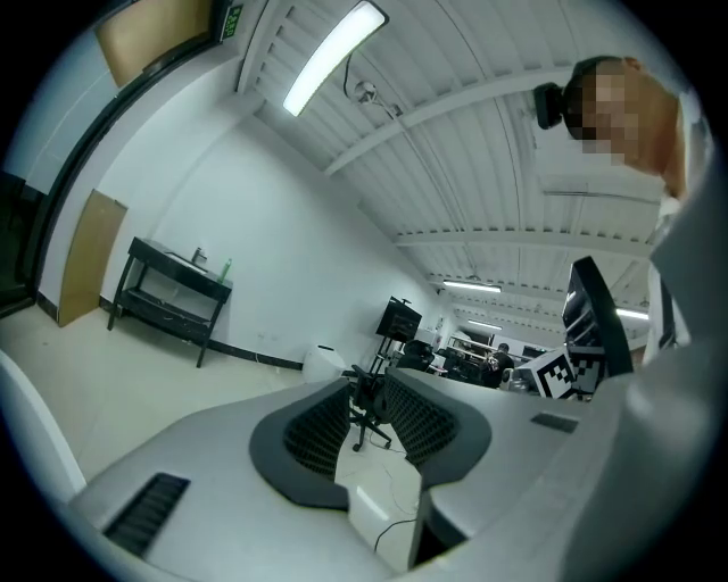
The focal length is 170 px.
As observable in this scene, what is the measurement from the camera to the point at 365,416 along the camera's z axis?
142.0 centimetres

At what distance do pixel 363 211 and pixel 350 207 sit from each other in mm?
256

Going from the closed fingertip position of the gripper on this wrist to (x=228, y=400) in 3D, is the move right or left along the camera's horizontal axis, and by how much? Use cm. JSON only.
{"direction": "left", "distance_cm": 112.2}

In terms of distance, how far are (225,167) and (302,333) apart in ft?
7.344

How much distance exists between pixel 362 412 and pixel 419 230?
2.737 m

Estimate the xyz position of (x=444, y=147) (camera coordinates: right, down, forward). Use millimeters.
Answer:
(746, -1363, 1295)

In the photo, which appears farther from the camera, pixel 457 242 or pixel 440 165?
pixel 457 242

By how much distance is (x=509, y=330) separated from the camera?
405.2 cm

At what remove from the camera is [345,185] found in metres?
2.313

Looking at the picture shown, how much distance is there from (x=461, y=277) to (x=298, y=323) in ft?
11.461

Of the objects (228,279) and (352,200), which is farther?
(352,200)

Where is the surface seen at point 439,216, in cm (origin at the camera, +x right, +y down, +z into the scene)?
(104.8, -103.5, 225.3)

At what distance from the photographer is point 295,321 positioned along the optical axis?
2.161 metres

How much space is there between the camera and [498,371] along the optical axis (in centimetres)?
167.9

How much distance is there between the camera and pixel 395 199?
2.318 meters

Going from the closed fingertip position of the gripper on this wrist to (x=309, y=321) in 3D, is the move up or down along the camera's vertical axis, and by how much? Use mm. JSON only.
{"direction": "down", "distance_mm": 401}

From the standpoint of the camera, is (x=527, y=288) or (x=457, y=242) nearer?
(x=457, y=242)

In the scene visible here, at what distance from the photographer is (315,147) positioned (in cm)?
184.0

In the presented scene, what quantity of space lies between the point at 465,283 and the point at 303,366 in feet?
10.165

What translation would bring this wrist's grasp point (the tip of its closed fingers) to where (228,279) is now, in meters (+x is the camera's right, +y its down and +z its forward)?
(-1.505, -0.156, 1.458)

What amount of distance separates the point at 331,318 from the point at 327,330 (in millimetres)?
185

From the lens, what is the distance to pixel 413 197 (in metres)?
2.133

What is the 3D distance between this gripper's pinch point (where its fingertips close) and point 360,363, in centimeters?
324.8

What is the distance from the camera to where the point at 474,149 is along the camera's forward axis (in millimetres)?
1164

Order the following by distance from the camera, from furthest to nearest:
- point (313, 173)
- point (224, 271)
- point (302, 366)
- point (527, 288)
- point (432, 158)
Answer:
point (527, 288), point (302, 366), point (313, 173), point (432, 158), point (224, 271)

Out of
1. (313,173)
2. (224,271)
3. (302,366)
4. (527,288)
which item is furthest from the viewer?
(527,288)

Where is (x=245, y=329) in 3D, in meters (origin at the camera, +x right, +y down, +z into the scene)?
(-1.424, 0.478, 1.749)
